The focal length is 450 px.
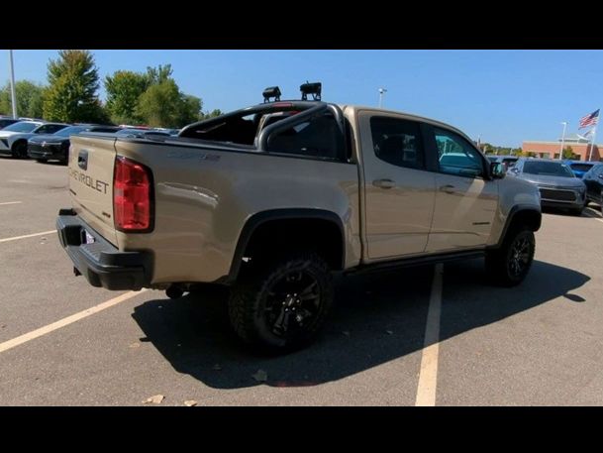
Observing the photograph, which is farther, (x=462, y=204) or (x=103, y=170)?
(x=462, y=204)

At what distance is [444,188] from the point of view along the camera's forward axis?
450 cm

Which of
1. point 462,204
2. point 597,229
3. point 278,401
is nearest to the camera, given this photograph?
point 278,401

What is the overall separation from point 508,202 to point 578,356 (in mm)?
2068

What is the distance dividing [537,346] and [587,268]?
398cm

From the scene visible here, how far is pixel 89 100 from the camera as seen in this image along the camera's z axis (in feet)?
185

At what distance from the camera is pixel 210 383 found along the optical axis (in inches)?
121

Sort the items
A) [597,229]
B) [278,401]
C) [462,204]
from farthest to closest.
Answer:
[597,229] > [462,204] > [278,401]

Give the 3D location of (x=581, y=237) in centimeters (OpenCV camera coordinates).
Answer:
(619, 24, 998)

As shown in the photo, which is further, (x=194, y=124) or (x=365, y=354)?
(x=194, y=124)

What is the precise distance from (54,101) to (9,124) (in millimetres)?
37708

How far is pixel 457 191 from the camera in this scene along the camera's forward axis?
4.68 m

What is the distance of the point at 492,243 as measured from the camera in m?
5.34

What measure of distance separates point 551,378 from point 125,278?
10.3 ft

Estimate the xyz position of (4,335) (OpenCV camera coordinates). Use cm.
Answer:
(-232, 85, 353)

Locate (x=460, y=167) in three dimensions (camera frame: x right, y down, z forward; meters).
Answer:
(1.72, -0.64, 4.89)

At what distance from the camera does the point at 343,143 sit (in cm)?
379

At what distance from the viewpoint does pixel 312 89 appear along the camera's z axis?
4508 millimetres

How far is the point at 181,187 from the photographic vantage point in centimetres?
280

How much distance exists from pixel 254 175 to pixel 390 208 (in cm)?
145

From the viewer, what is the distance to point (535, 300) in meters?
5.29

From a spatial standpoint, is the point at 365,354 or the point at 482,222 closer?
the point at 365,354

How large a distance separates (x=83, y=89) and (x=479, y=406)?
61618 mm
